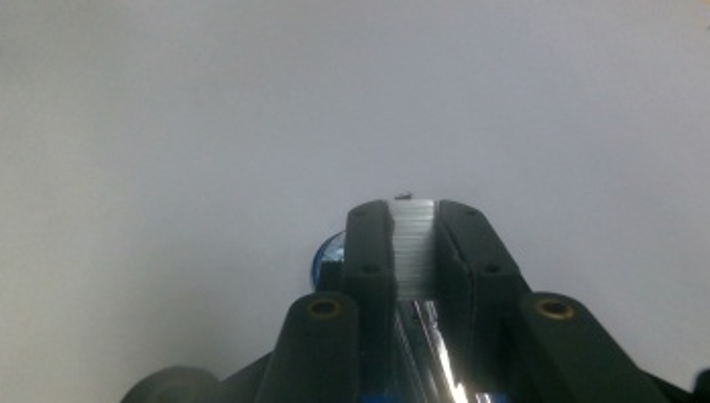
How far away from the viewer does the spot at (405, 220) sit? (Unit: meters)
Approximately 0.105 m

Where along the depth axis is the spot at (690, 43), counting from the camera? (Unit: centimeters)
Approximately 21.0 cm

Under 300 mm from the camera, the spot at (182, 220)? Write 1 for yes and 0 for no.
1

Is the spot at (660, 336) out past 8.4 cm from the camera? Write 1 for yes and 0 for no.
1

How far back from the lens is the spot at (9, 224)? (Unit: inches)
Approximately 7.1 in

